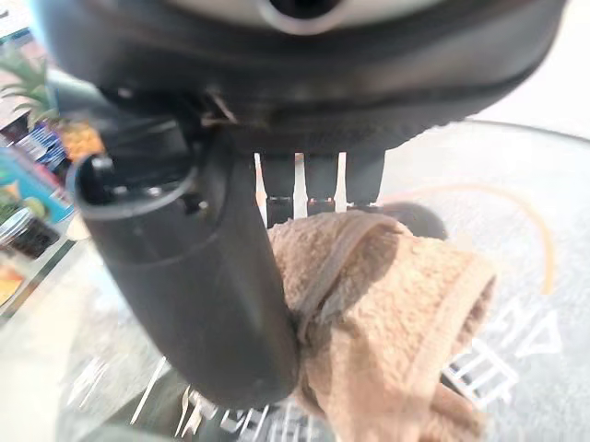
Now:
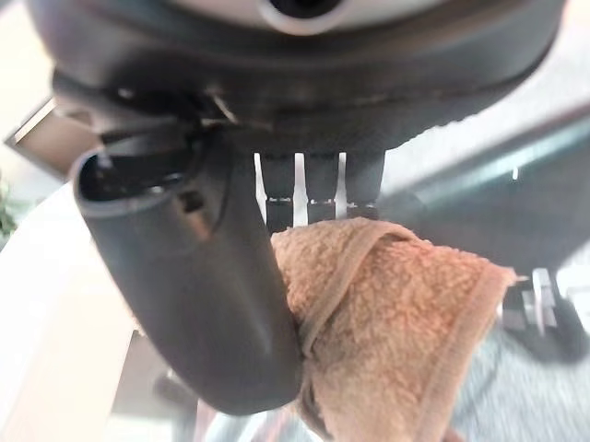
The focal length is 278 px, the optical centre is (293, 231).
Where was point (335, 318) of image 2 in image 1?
moved
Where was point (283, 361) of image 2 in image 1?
on the gripper
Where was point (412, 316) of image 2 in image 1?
moved
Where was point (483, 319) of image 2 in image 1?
moved
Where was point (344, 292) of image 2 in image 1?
moved
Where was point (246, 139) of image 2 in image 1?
on the gripper
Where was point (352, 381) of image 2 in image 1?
moved
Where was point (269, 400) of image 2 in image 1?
on the gripper
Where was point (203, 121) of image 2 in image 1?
on the gripper
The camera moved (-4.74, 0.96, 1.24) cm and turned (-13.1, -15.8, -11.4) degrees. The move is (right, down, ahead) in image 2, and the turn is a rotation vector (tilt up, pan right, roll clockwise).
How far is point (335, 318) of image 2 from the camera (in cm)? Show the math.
Match in image 1: it moved, so can't triangulate
Estimated depth: about 7.5 cm
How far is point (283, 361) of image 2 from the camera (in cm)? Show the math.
Match in image 1: it moves with the camera, so can't triangulate
Estimated depth: about 6.8 cm
